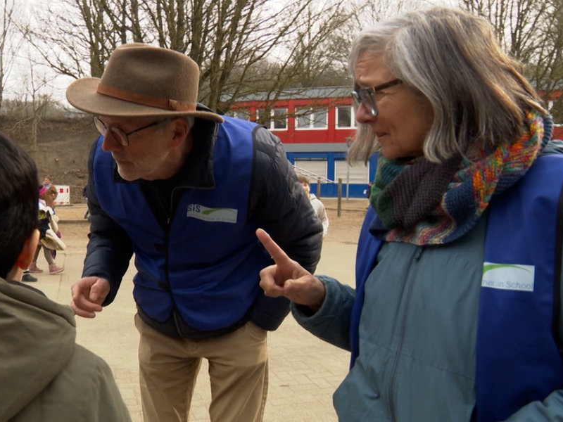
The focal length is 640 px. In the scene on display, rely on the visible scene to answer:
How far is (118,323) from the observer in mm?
6415

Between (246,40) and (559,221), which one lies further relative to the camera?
(246,40)

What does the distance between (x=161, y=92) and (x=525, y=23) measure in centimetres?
1713

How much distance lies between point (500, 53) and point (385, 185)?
1.46 feet

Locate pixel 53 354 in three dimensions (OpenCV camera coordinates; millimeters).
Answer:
(-457, 288, 1263)

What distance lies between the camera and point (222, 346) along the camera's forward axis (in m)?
2.79

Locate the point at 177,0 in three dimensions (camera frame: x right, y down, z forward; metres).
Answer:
(-2.09, -4.24, 12.83)

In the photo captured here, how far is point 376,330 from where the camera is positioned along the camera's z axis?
1695mm

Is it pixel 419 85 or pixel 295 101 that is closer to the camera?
pixel 419 85

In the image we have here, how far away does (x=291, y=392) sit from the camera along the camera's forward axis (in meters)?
4.63

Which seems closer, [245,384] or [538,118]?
[538,118]

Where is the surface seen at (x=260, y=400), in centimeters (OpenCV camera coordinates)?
(-10, 85, 289)

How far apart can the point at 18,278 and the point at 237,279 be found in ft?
4.53

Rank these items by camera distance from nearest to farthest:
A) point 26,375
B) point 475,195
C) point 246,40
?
point 26,375 → point 475,195 → point 246,40

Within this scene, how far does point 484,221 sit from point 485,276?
14cm

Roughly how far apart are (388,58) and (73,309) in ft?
5.30

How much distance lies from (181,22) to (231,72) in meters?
1.80

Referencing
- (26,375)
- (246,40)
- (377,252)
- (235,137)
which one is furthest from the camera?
(246,40)

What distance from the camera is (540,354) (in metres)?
1.41

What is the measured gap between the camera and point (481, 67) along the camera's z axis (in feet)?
5.23

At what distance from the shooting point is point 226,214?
2.63 metres

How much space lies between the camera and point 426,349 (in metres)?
1.54

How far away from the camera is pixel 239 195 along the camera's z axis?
2.63m
